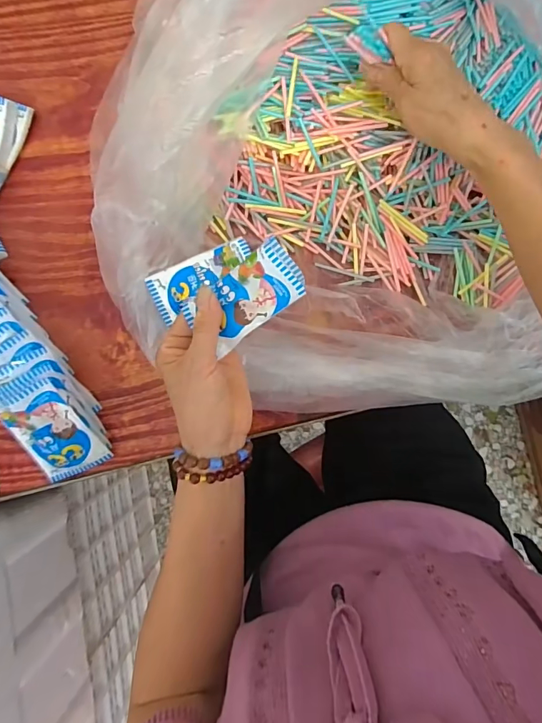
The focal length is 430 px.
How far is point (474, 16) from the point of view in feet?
1.24

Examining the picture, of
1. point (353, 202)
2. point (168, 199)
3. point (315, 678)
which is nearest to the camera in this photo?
point (315, 678)

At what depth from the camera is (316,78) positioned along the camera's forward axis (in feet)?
1.24

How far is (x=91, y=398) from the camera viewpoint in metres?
0.45

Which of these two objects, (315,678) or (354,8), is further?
(354,8)

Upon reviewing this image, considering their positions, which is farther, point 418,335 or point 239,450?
point 418,335

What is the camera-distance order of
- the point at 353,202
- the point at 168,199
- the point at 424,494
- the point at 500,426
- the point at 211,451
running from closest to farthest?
the point at 211,451, the point at 168,199, the point at 353,202, the point at 424,494, the point at 500,426

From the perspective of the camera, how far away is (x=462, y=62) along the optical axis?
1.233 ft

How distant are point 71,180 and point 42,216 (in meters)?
0.05

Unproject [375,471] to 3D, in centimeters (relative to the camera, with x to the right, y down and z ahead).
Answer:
(12.6, 12.1, 52.5)

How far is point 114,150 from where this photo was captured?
0.35 m

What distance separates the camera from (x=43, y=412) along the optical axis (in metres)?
0.41

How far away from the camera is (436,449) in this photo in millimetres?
524

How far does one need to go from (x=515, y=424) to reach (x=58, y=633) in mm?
958

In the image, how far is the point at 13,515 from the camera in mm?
551

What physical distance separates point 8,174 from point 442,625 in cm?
53.8

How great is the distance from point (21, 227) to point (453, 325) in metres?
0.44

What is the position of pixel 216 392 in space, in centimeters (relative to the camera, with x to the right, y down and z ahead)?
(-3.9, 1.9, 33.6)

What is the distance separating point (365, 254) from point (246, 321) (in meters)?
0.17

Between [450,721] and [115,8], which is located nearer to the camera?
[450,721]

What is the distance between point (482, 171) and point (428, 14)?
0.22 metres

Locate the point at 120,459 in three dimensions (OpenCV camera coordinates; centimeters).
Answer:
(-14.6, 9.0, 45.9)

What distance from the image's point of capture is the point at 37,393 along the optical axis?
40.1 cm
